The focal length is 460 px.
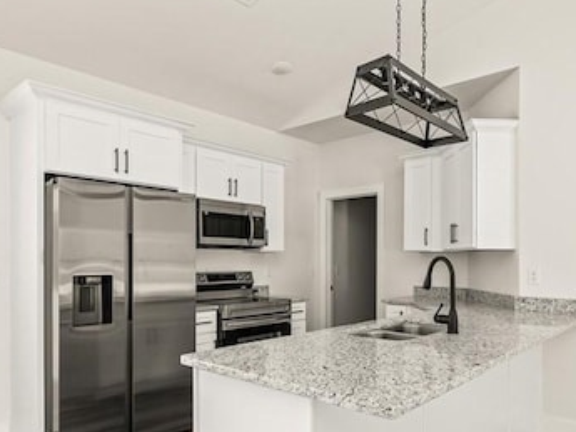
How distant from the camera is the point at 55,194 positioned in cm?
298

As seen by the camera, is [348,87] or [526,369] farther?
[348,87]

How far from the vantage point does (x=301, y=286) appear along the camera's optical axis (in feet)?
17.7

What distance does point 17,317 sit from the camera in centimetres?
330

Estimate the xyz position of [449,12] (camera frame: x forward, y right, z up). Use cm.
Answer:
(380, 134, 164)

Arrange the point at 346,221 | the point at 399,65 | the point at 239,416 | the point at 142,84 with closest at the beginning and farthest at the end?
the point at 239,416, the point at 399,65, the point at 142,84, the point at 346,221

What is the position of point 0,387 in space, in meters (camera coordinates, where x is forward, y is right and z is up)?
(3.33, -1.96, -1.20)

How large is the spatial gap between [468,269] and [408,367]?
2.87 meters

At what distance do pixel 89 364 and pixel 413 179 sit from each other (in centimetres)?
306

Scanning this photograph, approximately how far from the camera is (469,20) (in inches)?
151

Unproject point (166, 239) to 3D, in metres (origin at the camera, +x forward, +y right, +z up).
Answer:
(3.42, -0.85, -0.18)

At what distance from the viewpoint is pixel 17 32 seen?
339 cm

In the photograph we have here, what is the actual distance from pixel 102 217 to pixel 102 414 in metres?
1.27

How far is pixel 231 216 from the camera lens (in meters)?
4.42

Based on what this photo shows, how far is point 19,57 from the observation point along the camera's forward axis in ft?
11.8

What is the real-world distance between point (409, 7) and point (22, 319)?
361cm

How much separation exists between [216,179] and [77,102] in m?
1.41

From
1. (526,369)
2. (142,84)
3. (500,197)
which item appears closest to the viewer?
(526,369)

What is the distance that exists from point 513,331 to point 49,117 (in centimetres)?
303

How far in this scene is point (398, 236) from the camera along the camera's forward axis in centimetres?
482

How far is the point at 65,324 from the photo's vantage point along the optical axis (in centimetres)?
294

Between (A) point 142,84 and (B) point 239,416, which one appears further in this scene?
(A) point 142,84

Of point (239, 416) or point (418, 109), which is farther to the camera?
point (418, 109)
